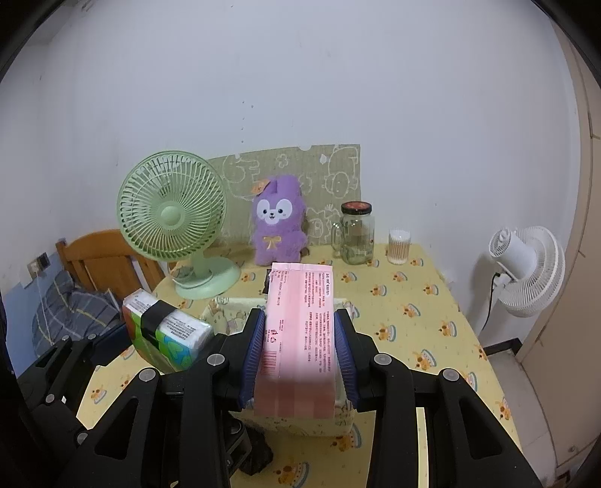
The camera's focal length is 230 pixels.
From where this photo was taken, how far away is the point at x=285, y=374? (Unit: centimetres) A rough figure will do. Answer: 10
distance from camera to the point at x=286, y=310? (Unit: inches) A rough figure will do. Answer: 5
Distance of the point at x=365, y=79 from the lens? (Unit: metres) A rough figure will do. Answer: 0.44
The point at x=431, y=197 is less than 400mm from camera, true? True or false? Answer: False
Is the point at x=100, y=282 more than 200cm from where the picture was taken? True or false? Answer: False
